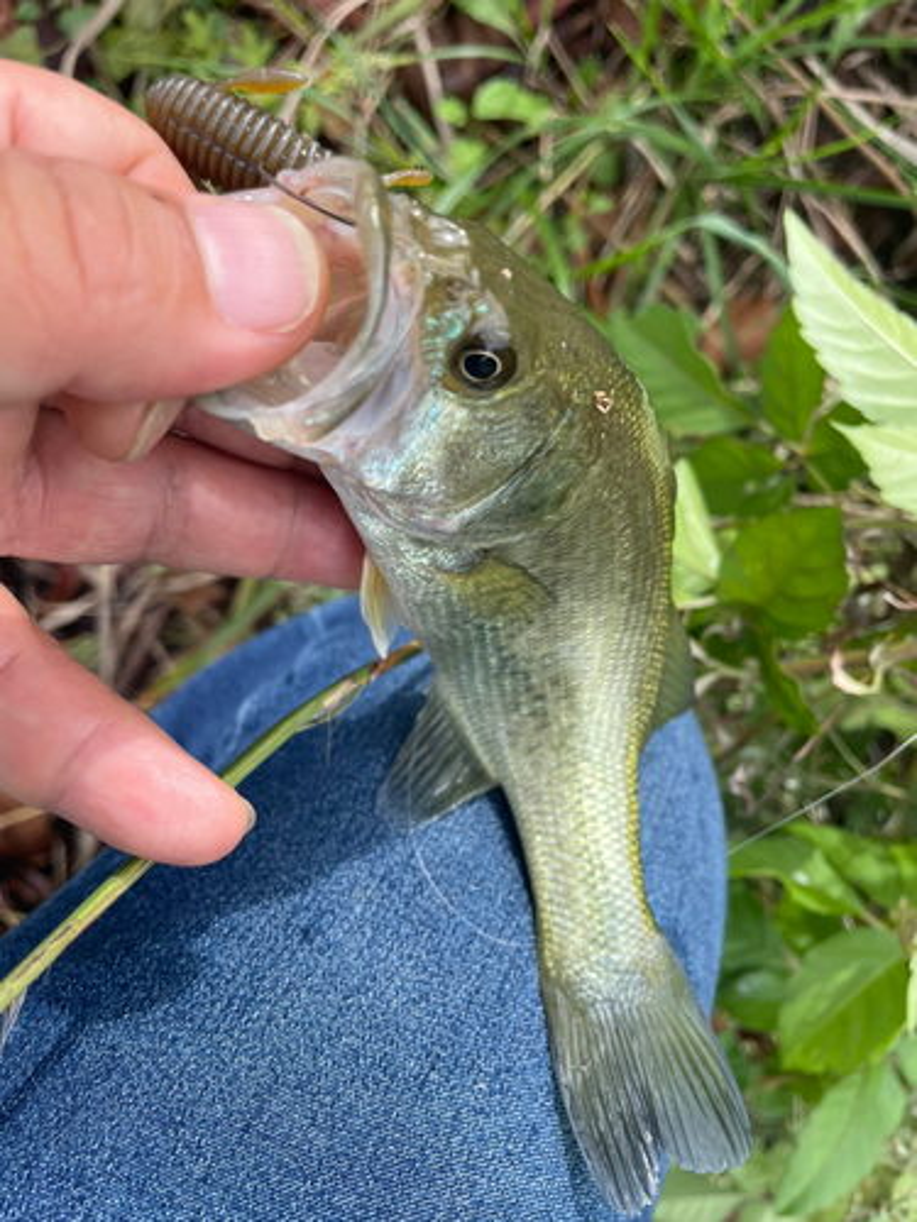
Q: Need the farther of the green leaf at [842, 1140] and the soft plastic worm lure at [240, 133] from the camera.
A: the green leaf
